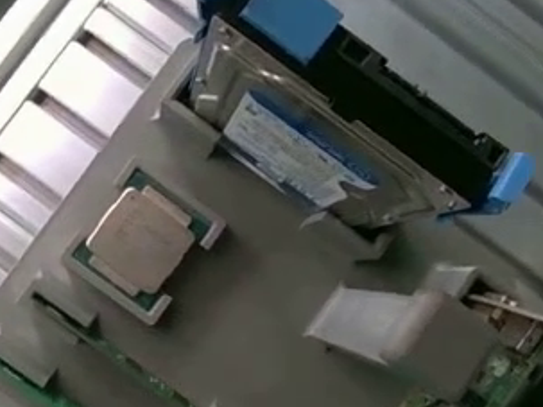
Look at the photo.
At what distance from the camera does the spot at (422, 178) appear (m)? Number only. 0.24
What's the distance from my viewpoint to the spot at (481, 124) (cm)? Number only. 40
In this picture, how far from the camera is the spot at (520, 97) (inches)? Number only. 16
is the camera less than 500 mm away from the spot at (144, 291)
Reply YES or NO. YES.
